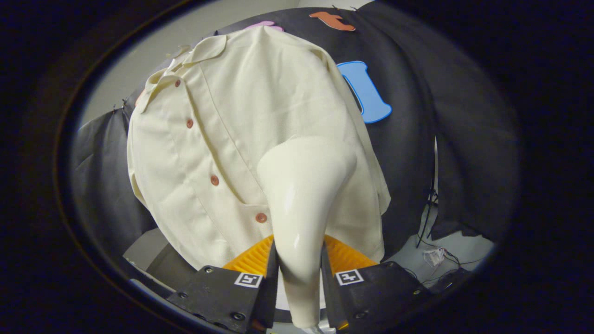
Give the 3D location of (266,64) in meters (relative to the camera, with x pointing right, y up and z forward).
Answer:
(-0.046, 0.167, 0.150)

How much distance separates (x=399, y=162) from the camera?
1.631ft

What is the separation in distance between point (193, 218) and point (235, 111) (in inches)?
7.11

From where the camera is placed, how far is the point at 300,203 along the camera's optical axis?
0.358ft

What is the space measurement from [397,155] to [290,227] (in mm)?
553

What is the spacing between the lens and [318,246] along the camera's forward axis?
10.4 cm

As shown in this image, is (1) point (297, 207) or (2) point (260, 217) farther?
(2) point (260, 217)

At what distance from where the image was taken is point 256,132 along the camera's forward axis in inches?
6.54

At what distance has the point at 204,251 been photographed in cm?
17.6

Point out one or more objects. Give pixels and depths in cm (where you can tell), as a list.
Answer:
- cream short-sleeved shirt (222,130): 16.1 cm
- pale wall (153,55)
- cream garment steamer (301,204): 10.9 cm

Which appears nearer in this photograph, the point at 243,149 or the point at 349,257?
the point at 349,257

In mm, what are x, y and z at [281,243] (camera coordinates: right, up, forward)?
(-14, -62, 105)

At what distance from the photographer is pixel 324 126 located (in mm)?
175

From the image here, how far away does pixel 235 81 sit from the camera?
0.154m

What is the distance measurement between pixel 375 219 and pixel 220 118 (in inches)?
10.11

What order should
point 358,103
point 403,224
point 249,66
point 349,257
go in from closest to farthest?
point 349,257 < point 249,66 < point 358,103 < point 403,224

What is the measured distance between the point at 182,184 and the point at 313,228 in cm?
18.9

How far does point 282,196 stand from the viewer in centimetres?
11.5
